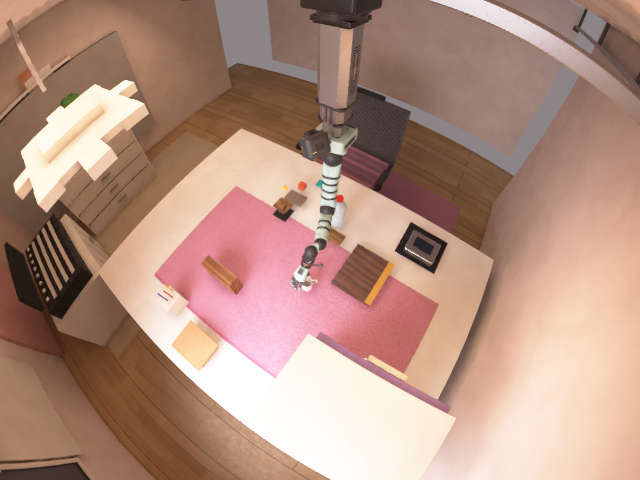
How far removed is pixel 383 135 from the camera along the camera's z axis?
2.50 metres

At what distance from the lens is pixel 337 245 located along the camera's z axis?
2.00 meters

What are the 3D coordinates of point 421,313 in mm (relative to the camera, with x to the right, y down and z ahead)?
(685, 496, 1759)

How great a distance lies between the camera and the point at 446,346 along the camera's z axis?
1650mm

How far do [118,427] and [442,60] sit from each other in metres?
6.07

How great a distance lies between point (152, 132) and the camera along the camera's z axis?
11.587ft

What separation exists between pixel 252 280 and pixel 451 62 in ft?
12.85

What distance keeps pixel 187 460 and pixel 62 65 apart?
431.8 cm

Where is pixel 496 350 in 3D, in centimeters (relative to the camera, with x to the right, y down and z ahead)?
(104.7, 65.6, 134.0)

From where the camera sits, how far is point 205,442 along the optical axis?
190.2 cm

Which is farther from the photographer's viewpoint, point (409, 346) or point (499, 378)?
point (409, 346)

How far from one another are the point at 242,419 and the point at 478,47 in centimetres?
473.0

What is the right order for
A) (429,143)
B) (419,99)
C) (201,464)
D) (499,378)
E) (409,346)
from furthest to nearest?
1. (419,99)
2. (429,143)
3. (201,464)
4. (409,346)
5. (499,378)

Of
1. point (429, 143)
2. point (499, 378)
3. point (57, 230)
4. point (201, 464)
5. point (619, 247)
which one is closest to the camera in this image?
point (619, 247)

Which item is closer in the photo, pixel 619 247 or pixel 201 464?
pixel 619 247

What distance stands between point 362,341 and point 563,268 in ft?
4.16

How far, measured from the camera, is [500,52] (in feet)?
8.48

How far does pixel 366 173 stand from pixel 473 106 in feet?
8.24

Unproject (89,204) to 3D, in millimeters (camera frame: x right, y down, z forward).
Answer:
(-2806, -432, 2575)

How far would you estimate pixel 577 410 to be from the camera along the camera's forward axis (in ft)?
1.68

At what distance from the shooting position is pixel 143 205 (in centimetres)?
311.7

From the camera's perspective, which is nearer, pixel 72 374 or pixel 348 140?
pixel 348 140

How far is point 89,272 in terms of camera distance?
6.060ft
